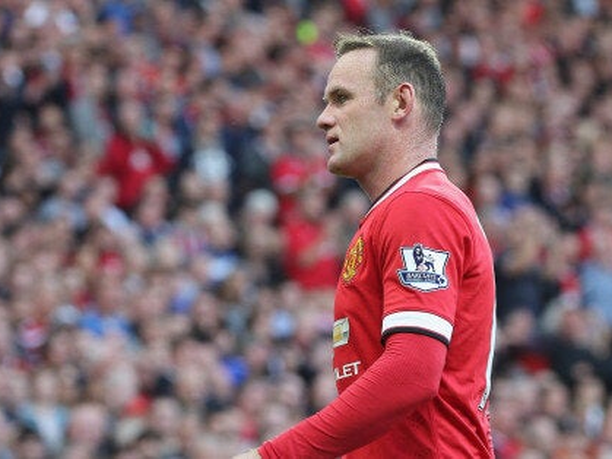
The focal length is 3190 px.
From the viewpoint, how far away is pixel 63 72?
27.2 meters

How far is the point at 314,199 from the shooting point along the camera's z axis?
27.0 meters

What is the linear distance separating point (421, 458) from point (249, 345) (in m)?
15.2

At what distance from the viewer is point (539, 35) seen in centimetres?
3810

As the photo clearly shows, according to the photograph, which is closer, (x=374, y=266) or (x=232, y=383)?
(x=374, y=266)

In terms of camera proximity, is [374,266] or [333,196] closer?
[374,266]

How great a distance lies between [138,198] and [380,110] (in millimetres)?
17905

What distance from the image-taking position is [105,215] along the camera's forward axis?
24795mm

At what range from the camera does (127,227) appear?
82.1 ft

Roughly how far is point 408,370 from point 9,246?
15.2 meters

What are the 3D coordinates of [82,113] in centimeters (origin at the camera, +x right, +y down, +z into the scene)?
(-188, -98, 2689)

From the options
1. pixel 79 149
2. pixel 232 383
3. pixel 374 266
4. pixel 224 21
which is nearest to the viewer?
pixel 374 266

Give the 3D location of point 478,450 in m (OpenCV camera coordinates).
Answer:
(0.45, 0.58, 8.42)

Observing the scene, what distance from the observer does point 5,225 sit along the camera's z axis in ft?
76.9

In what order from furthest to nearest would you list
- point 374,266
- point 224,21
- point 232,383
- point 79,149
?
point 224,21 > point 79,149 > point 232,383 > point 374,266

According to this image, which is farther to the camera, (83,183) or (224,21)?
(224,21)

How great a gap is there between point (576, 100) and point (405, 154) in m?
27.3

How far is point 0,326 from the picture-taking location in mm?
20868

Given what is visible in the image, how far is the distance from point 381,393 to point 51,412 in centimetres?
1239

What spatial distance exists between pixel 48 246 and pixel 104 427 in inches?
147

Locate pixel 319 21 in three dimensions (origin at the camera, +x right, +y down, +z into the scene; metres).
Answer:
(0.14, -2.25, 34.54)

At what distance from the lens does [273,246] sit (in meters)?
26.2

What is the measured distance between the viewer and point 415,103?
8637 mm
